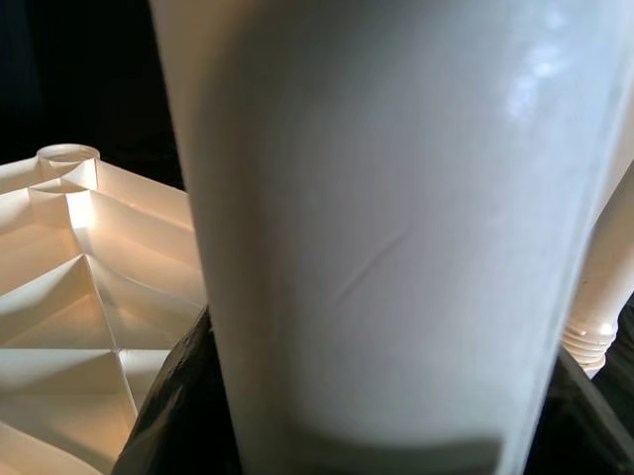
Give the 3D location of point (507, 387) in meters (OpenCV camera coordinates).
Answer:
(0.026, 0.021, 0.054)

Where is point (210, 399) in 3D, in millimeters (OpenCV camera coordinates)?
(-16, 25, 60)

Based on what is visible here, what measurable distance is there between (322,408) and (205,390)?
1.9 cm

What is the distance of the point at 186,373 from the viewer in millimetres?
61

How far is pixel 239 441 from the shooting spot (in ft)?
0.206

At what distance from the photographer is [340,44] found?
4.2 centimetres

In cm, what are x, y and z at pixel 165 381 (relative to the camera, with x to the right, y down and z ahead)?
(-2.3, 2.3, 6.1)

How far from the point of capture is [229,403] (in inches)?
2.45

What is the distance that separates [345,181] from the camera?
46mm

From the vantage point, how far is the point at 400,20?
0.041m

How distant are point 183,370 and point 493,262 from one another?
4.8 centimetres

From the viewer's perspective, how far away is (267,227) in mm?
50

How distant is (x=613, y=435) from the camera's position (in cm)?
5.5

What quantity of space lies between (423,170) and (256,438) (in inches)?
1.80

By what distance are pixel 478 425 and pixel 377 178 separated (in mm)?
37

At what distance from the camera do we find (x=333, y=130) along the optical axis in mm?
45

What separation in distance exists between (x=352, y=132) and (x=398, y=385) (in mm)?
33
